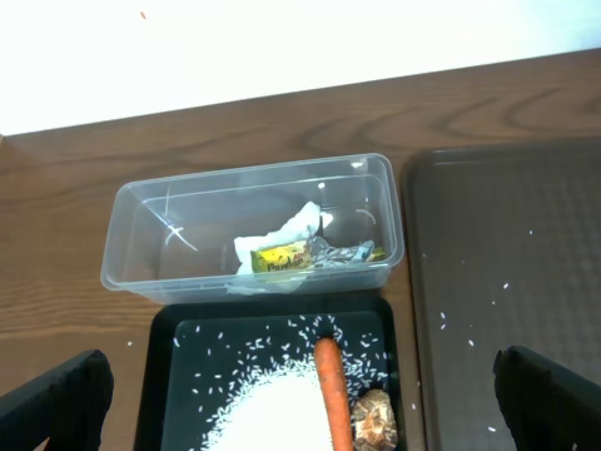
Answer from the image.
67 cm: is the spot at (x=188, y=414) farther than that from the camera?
No.
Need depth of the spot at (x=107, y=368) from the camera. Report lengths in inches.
3.7 in.
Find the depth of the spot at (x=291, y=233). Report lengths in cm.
50.0 cm.
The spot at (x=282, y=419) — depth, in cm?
42.7 cm.
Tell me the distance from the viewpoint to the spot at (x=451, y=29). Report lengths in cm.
54.4 cm.
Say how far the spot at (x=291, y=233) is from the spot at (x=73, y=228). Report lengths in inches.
13.0 in.
